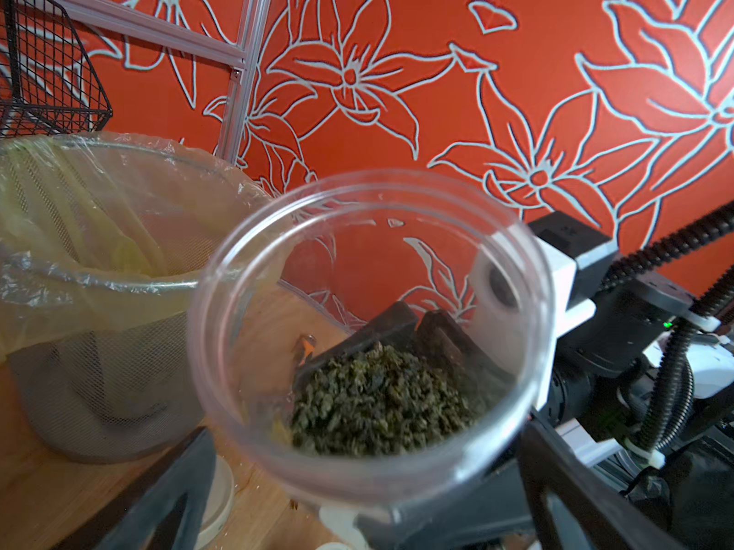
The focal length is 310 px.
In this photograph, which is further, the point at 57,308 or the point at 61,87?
the point at 61,87

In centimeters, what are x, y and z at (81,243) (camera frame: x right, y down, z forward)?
(-34.2, -3.6, 36.6)

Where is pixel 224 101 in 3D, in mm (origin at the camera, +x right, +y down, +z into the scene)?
(-326, -373, 692)

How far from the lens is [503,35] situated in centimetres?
51.2

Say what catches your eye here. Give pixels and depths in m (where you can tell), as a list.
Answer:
- tea leaves (378, 404)
- yellowish liner (61, 281): 0.206 m
- cream lid (221, 495): 0.320 m

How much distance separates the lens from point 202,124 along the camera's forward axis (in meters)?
0.669

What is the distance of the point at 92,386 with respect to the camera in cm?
33.3

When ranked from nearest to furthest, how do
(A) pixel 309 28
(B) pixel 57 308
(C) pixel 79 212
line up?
(B) pixel 57 308
(C) pixel 79 212
(A) pixel 309 28

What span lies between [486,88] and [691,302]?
0.499 metres

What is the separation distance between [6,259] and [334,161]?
0.570m

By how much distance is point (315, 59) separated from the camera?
0.631m

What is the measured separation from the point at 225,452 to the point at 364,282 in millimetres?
430

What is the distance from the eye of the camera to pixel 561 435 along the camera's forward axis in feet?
0.581

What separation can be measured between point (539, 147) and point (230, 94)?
2.159 ft

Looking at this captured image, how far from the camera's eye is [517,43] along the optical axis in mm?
509

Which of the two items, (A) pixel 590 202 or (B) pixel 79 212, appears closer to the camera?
(B) pixel 79 212

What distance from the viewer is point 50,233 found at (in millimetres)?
327

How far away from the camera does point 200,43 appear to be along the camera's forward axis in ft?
1.828
